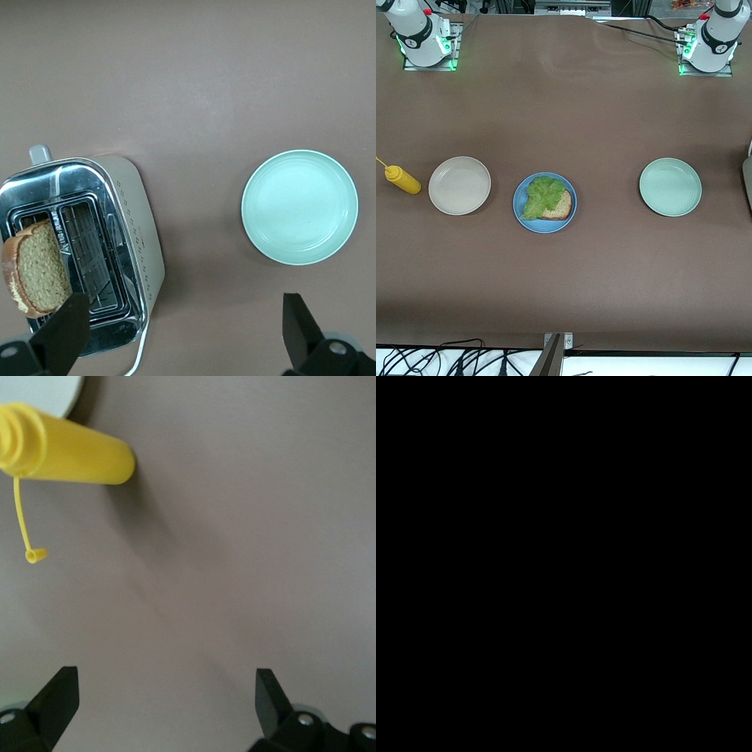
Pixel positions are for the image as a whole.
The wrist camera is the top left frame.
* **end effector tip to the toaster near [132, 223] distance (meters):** 0.285
